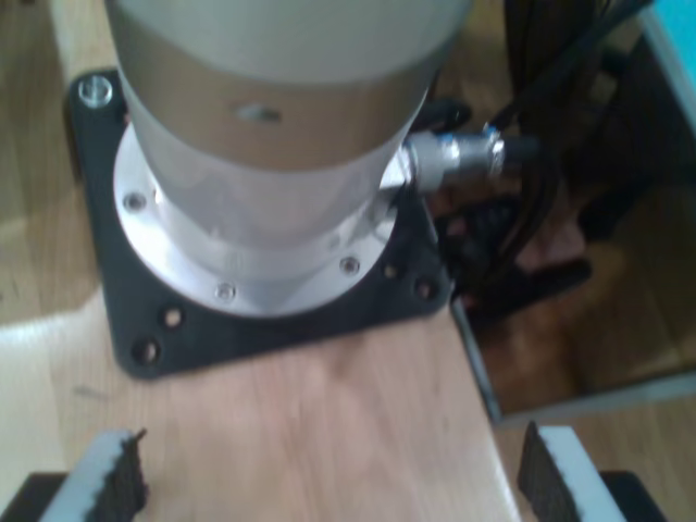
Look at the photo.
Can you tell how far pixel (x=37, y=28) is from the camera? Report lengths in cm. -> Roughly 31.2 cm from the viewpoint.
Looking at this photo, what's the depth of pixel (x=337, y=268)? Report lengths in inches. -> That's 9.2 in.
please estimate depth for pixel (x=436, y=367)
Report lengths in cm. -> Looks like 29.8 cm.
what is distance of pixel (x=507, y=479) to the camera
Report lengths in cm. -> Close to 28.9 cm.
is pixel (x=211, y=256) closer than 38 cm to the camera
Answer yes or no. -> Yes
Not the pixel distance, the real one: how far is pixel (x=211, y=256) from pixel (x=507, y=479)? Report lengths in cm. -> About 16.4 cm, straight-line.
